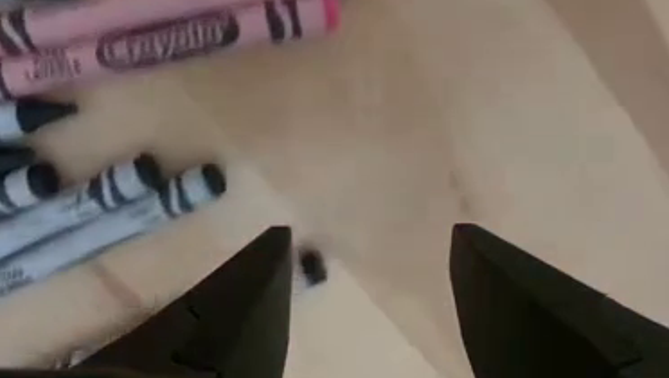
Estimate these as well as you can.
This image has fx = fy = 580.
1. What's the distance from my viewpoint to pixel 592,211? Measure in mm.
150 mm
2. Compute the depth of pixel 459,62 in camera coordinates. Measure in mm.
130 mm
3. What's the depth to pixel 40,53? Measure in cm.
12 cm
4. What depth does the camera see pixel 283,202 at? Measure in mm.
142 mm
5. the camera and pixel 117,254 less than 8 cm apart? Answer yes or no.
no
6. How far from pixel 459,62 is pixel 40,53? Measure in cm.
9 cm
